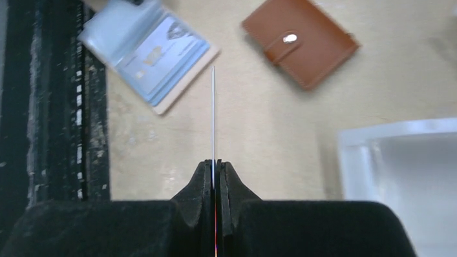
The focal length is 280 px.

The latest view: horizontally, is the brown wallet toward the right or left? right
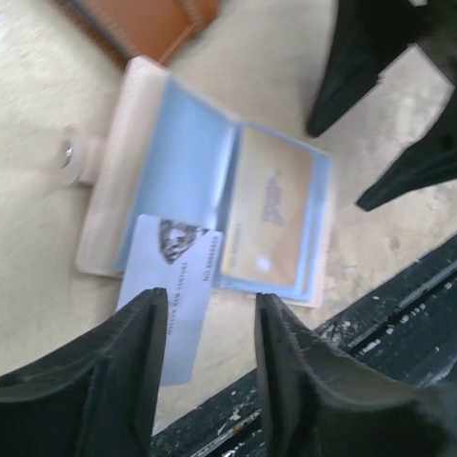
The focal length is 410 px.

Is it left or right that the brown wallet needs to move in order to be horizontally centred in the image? right
